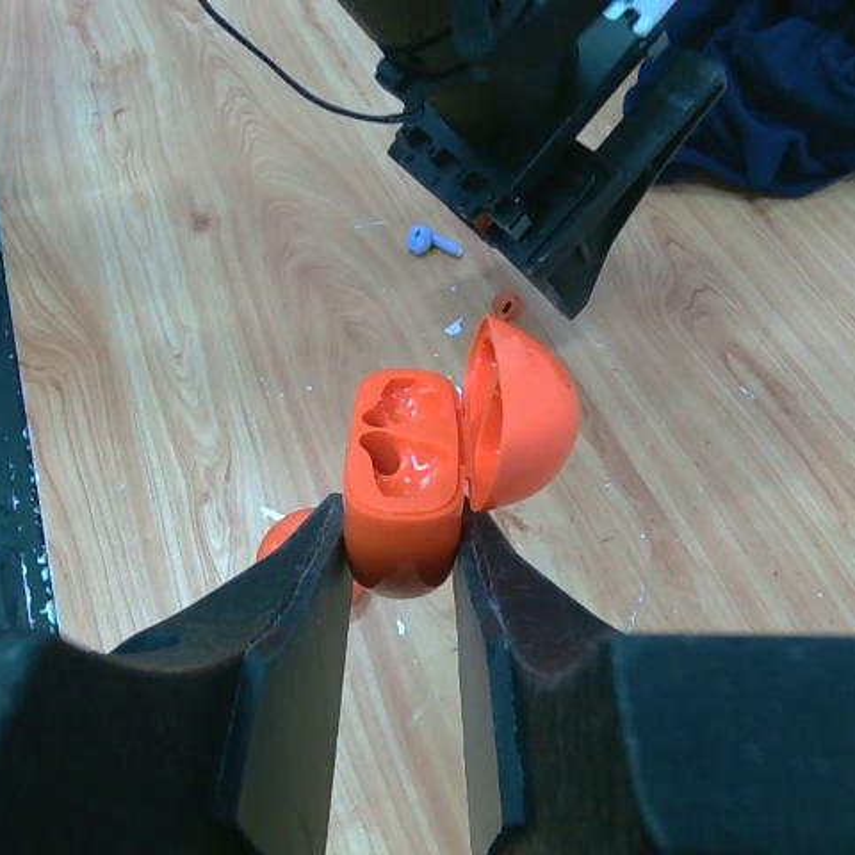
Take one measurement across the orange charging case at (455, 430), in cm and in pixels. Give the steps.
True size ≈ 4.6 cm
Endpoints: (344, 535), (545, 348)
Size in pixels = √((545 - 344)² + (535 - 348)²) = 275 px
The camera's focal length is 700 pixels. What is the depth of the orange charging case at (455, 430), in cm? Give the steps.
Distance = focal length · true size / size in pixels = 700 · 4.6 / 275 = 11.7 cm
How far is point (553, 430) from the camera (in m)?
0.109
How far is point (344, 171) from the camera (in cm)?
44.8
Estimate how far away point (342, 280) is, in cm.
40.1
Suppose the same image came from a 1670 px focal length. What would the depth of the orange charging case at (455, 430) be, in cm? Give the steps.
Distance = focal length · true size / size in pixels = 1670 · 4.6 / 275 = 27.9 cm
